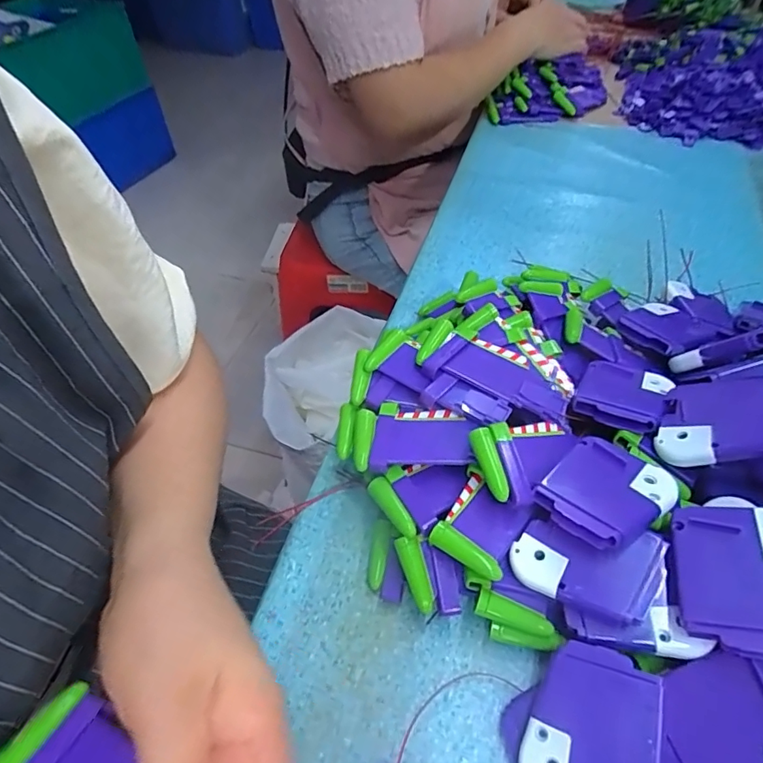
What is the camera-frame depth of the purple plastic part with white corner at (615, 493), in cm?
24.4
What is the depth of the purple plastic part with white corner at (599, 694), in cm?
20.7
